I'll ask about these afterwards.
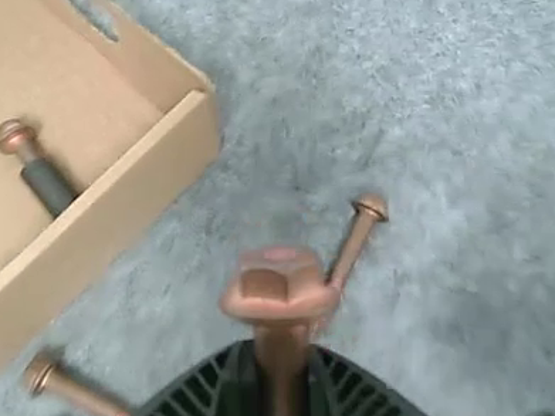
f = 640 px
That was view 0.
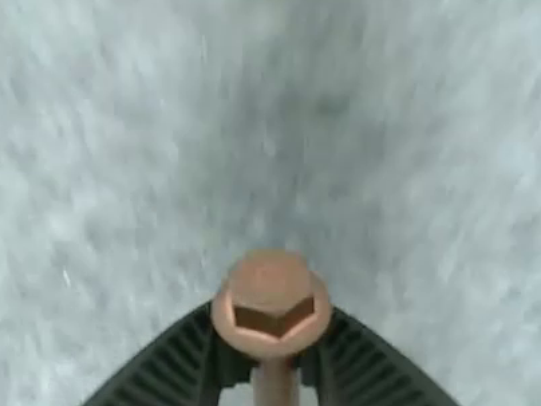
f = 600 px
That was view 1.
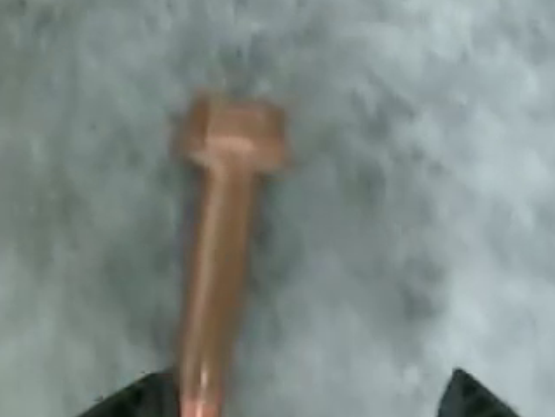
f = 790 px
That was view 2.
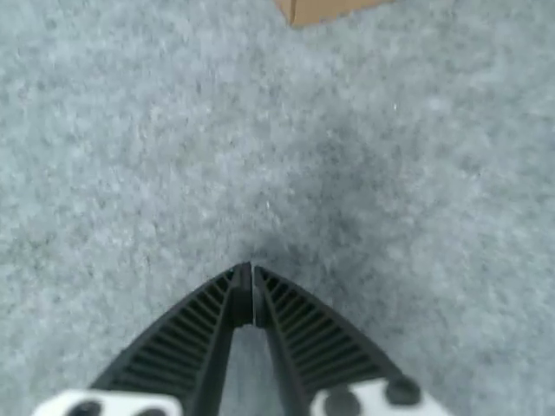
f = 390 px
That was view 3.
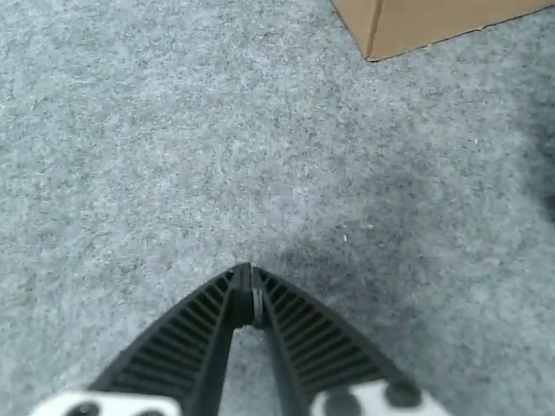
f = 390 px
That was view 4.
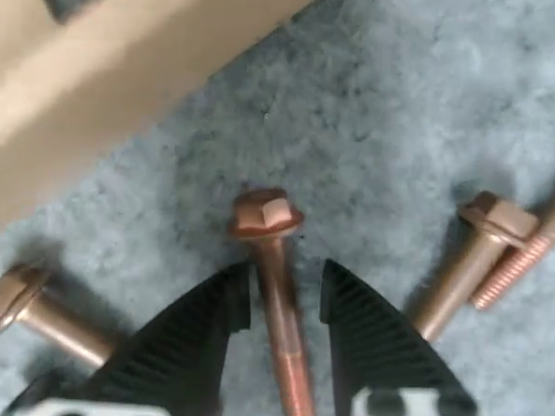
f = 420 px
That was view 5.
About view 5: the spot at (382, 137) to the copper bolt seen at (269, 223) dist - 0.04 m
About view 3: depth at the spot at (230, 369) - 0.15 m
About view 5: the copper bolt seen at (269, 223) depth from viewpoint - 0.11 m
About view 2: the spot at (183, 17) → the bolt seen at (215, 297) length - 0.05 m
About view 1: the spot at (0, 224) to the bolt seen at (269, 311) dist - 0.14 m
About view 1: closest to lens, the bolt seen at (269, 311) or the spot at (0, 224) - The bolt seen at (269, 311)
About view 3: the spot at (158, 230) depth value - 0.17 m
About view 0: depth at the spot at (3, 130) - 0.33 m
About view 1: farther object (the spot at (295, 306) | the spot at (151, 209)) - The spot at (151, 209)
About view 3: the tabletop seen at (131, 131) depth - 0.18 m
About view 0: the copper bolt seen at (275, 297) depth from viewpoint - 0.12 m
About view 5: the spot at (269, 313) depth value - 0.12 m
